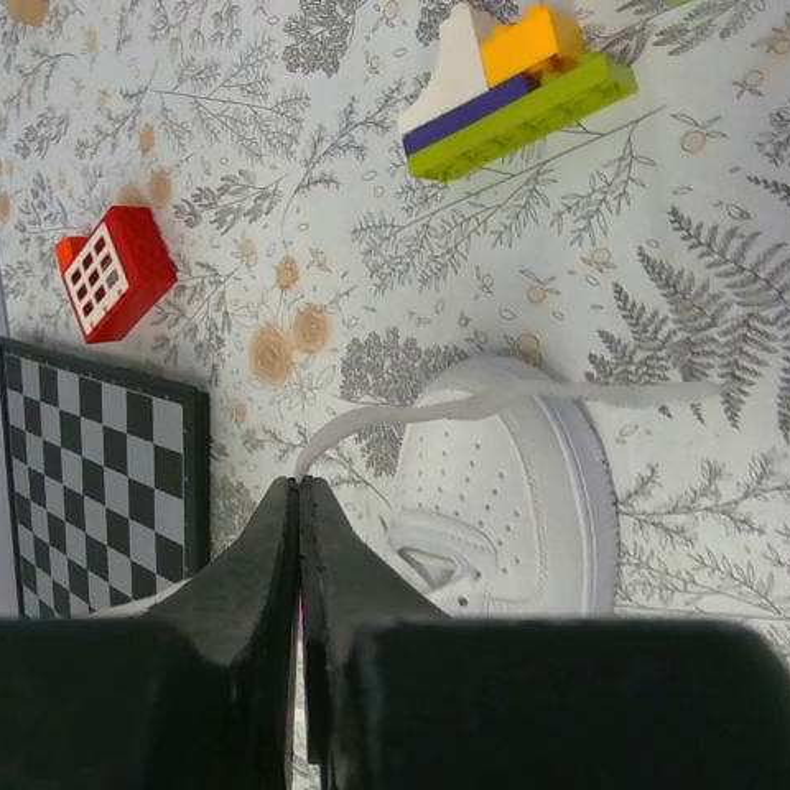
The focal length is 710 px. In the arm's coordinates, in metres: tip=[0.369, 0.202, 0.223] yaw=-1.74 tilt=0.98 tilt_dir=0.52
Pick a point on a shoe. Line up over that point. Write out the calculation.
Shoe: at (504, 522)
Spot straight below the gripper: (656, 379)
Gap right in the picture ≈ -0.039 m
Gap up in the picture ≈ -0.058 m
Picture right, in the arm's axes = (cos(yaw), sin(yaw)) = (cos(-1.74), sin(-1.74)) = (-0.168, -0.986)
Picture up, in the arm's axes = (-sin(yaw), cos(yaw)) = (0.986, -0.168)
Move = gap right * picture right + gap up * picture up = -0.039 * (-0.168, -0.986) + (-0.058) * (0.986, -0.168) = (-0.051, 0.048) m
Goal = tip + move = (0.369, 0.202) + (-0.051, 0.048) = (0.318, 0.250) m
Length of the move = sqrt((-0.051)^2 + 0.048^2) = 0.070 m
Already lined up (within 0.02 m)? 0.070 >= 0.02, so no
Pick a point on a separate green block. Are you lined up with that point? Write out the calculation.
Separate green block: at (581, 91)
Spot straight below the gripper: (656, 379)
Gap right in the picture ≈ -0.026 m
Gap up in the picture ≈ 0.116 m
Picture right, in the arm's axes = (cos(yaw), sin(yaw)) = (cos(-1.74), sin(-1.74)) = (-0.168, -0.986)
Picture up, in the arm's axes = (-sin(yaw), cos(yaw)) = (0.986, -0.168)
Move = gap right * picture right + gap up * picture up = -0.026 * (-0.168, -0.986) + 0.116 * (0.986, -0.168) = (0.119, 0.006) m
Goal = tip + move = (0.369, 0.202) + (0.119, 0.006) = (0.488, 0.208) m
Length of the move = sqrt(0.119^2 + 0.006^2) = 0.119 m
Lined up (within 0.02 m)? 0.119 >= 0.02, so no
